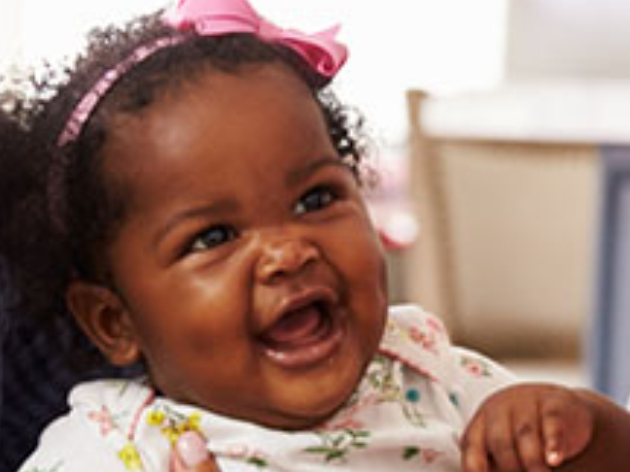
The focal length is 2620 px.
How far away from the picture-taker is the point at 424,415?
1629 millimetres

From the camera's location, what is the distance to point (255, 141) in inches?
61.0

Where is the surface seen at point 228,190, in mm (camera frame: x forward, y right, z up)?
(1539, -50, 26)

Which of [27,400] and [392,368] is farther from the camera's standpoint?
[27,400]

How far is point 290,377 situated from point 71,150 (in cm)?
21

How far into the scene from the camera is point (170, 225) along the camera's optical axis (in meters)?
1.55

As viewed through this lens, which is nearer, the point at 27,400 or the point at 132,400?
the point at 132,400

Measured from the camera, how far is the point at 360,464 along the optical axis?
61.7 inches

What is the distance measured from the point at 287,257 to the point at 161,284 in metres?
0.08

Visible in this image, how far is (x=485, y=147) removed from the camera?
3.77 metres

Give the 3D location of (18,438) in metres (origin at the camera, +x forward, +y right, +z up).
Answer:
(1.93, -0.22, -0.15)

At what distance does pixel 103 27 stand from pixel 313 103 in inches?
6.7

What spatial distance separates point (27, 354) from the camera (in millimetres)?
1910

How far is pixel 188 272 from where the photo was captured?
154 centimetres

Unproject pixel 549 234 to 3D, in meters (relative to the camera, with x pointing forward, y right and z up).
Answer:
(4.53, 0.41, 0.00)

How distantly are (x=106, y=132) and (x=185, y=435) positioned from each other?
0.63 feet

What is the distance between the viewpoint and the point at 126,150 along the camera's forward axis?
1580mm

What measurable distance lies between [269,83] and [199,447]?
8.8 inches

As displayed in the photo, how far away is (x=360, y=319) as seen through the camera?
1.55 m

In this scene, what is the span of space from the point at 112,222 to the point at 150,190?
0.13ft
